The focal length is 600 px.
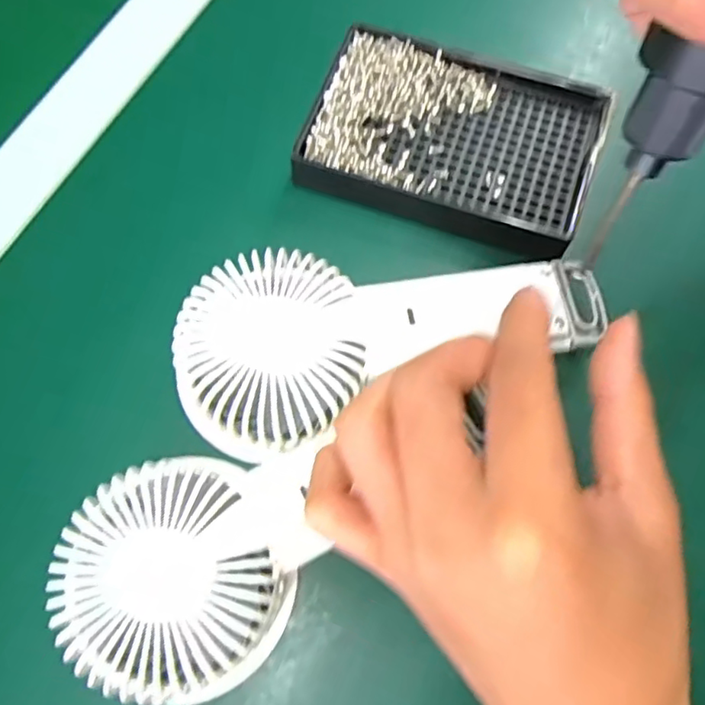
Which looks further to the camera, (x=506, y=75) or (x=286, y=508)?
(x=506, y=75)

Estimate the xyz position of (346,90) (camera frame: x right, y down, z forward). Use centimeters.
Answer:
(-0.3, -13.1, 29.8)

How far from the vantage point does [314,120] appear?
0.958 ft

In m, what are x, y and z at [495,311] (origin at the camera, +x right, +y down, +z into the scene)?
(0.060, -0.017, 0.249)

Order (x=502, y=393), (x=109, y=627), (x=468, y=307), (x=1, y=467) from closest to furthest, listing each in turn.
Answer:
(x=502, y=393), (x=109, y=627), (x=468, y=307), (x=1, y=467)

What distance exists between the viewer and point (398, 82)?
0.991 feet

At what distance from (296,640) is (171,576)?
0.208ft

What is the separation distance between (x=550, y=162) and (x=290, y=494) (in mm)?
202

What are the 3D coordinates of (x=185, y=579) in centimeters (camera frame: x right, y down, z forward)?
(-5.7, 7.8, 20.5)

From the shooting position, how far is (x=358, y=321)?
0.24 metres

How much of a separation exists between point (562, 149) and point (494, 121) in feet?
0.12

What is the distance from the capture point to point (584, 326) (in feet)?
0.84

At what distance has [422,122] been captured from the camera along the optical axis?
0.983 feet

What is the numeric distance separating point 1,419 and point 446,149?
0.25 metres

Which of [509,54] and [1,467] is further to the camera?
[509,54]

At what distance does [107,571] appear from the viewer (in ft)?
0.68

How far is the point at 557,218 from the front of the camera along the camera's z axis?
0.28 metres

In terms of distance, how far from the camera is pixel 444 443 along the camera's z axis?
6.48 inches

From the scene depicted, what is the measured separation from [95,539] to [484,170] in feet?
0.77

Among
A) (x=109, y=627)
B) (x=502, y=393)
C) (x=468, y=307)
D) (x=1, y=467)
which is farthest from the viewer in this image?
(x=1, y=467)

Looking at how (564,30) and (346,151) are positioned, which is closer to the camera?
(346,151)

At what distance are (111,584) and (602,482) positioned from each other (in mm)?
166

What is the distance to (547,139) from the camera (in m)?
0.30
